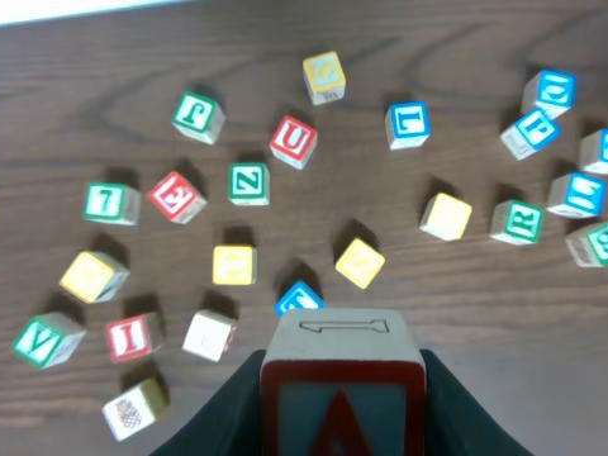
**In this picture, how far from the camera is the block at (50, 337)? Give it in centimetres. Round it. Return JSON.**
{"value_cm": 32}

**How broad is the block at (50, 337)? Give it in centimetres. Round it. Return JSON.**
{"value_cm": 4}

